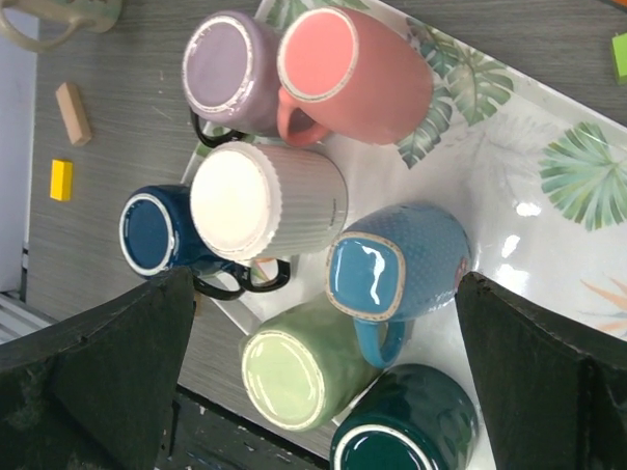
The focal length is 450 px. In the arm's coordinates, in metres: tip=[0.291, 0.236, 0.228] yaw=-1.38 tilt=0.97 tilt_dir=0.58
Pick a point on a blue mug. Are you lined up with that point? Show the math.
Blue mug: at (398, 263)
Going straight down, the gripper lands at: (443, 252)
Gap right in the image ≈ -0.014 m
Gap up in the image ≈ -0.003 m
Image right, in the arm's axes = (cos(yaw), sin(yaw)) = (cos(-1.38), sin(-1.38)) = (0.190, -0.982)
Image up, in the arm's axes = (-sin(yaw), cos(yaw)) = (0.982, 0.190)
Move = gap right · image right + gap up · image up = -0.014 · (0.190, -0.982) + (-0.003) · (0.982, 0.190) = (-0.006, 0.013) m
Target = tip + move = (0.291, 0.236) + (-0.006, 0.013) = (0.285, 0.249) m
Distance to move = √((-0.006)² + 0.013²) = 0.014 m
Lined up (within 0.02 m)? 0.014 < 0.02, so yes
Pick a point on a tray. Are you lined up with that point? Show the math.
Tray: at (615, 231)
Going straight down, the gripper lands at: (443, 252)
Gap right in the image ≈ 0.095 m
Gap up in the image ≈ 0.012 m
Image right, in the arm's axes = (cos(yaw), sin(yaw)) = (cos(-1.38), sin(-1.38)) = (0.190, -0.982)
Image up, in the arm's axes = (-sin(yaw), cos(yaw)) = (0.982, 0.190)
Move = gap right · image right + gap up · image up = 0.095 · (0.190, -0.982) + 0.012 · (0.982, 0.190) = (0.030, -0.091) m
Target = tip + move = (0.291, 0.236) + (0.030, -0.091) = (0.321, 0.145) m
Distance to move = √(0.030² + (-0.091)²) = 0.096 m
Lined up (within 0.02 m)? 0.096 ≥ 0.02, so no
